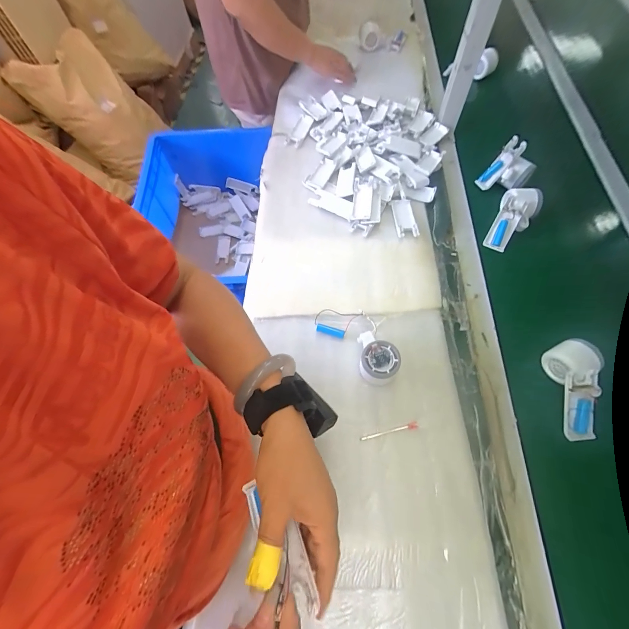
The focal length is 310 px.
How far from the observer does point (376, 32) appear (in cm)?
93.6

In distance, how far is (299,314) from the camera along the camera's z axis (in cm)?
55.4

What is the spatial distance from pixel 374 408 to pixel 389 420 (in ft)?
0.092

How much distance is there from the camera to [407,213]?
64.5cm

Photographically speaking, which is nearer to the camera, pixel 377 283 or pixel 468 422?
pixel 468 422

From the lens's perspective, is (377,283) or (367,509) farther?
(377,283)

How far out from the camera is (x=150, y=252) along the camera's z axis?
24.7 cm

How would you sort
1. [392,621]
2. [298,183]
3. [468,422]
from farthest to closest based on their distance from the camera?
[298,183], [468,422], [392,621]

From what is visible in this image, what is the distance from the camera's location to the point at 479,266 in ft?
1.936

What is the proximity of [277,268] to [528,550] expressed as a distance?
1.836ft

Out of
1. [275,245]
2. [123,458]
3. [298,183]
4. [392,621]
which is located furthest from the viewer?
[298,183]

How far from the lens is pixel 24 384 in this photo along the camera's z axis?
151 millimetres

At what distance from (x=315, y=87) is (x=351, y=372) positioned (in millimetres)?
796

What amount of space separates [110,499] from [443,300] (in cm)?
53.3

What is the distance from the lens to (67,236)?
0.173 metres

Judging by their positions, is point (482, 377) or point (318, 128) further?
point (318, 128)

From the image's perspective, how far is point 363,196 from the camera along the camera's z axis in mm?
647

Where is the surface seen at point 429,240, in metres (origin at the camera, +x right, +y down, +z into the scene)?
(0.228, -0.146, 0.608)

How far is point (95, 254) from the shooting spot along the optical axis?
18.4 centimetres

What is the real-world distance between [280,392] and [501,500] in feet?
1.209

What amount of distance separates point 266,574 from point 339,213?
1.959 ft

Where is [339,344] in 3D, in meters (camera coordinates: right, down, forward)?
(0.043, 0.051, 0.527)

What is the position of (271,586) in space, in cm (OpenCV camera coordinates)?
(-3.1, 19.5, 22.2)
